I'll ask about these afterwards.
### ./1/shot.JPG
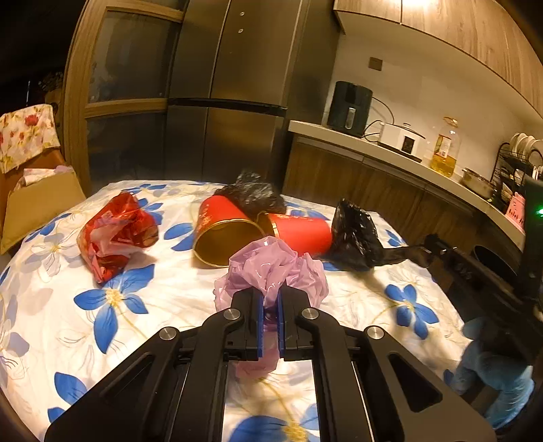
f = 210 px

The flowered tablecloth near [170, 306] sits 17.2 centimetres from the camera.
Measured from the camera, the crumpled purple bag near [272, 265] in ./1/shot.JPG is 11.7 centimetres away.
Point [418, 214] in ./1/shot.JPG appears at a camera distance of 74.0 centimetres.
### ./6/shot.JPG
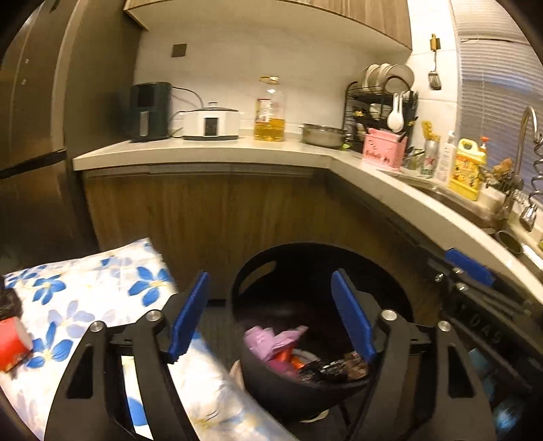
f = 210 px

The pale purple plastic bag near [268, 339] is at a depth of 30.8 centimetres.
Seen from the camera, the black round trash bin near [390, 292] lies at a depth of 25.4 centimetres.
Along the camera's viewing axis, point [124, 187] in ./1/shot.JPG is 39.3 centimetres out.
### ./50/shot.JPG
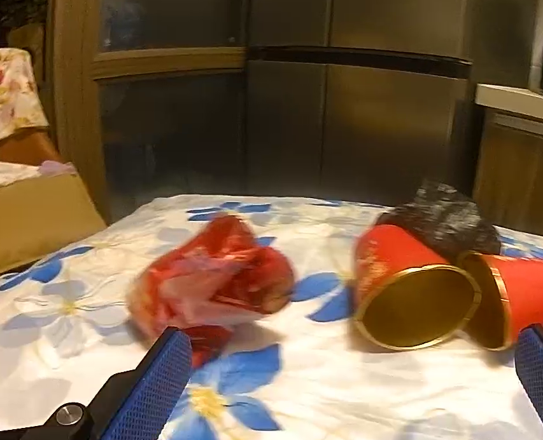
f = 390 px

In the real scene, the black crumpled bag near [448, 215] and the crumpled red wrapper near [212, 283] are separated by 20.3 centimetres, point to point.
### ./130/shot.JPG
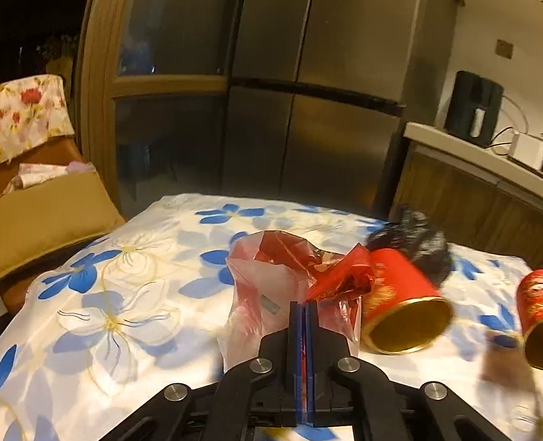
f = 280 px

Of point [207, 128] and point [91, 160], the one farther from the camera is point [207, 128].
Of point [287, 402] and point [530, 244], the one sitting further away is point [530, 244].
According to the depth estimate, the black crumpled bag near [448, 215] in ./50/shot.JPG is 30.3 centimetres from the camera.
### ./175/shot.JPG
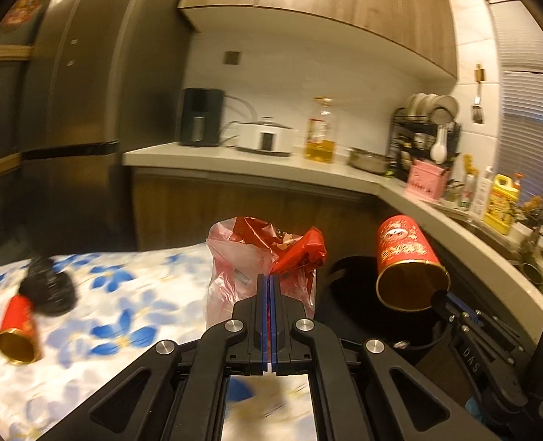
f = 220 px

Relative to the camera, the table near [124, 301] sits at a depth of 28.5 centimetres.
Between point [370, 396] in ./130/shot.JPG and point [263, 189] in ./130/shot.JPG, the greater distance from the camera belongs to point [263, 189] in ./130/shot.JPG.
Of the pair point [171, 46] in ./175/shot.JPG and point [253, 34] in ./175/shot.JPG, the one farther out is point [253, 34] in ./175/shot.JPG.
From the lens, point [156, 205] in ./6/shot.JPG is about 68.7 centimetres away.
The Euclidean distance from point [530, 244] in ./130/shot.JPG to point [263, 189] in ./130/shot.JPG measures 99.8 centimetres.
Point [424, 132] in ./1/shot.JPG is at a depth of 98.5 centimetres.
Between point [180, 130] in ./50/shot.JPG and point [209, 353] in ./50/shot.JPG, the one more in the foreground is point [209, 353] in ./50/shot.JPG.
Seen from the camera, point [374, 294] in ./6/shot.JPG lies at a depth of 28.4 centimetres.
